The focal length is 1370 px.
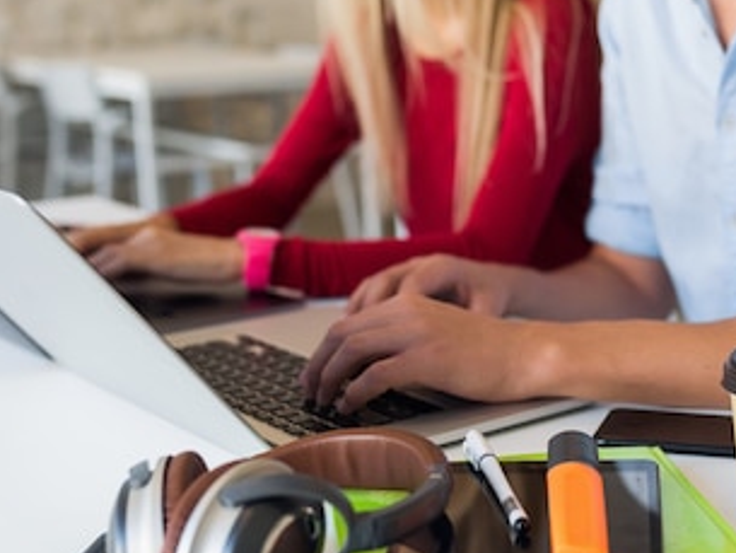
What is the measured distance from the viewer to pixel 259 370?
3.47 feet

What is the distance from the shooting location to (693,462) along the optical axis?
2.66 feet

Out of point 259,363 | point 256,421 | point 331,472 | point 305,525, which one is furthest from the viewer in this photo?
point 259,363

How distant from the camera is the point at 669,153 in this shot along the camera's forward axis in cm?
135

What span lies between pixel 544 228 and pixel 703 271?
1.19ft

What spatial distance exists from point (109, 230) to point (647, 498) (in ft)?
2.94

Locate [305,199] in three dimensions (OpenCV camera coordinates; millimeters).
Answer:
(-88, -109, 1957)

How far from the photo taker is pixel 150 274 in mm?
1412

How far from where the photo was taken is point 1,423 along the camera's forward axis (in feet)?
3.31

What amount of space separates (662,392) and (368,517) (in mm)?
366

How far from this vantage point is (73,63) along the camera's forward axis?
4.48 m

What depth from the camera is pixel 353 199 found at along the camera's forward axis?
5.47 m

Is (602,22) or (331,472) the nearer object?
(331,472)

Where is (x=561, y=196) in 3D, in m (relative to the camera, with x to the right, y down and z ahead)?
(0.24, -0.10, 1.70)

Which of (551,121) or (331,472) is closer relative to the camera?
(331,472)

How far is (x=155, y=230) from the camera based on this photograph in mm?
1425

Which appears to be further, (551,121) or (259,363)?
(551,121)

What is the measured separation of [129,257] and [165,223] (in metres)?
0.28

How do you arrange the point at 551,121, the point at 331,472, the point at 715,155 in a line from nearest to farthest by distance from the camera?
the point at 331,472, the point at 715,155, the point at 551,121

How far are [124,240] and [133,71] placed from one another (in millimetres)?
2760

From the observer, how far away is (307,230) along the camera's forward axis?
214 inches

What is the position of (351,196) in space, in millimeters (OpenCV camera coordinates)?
(-64, -314, 5432)

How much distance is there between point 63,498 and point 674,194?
0.73 m
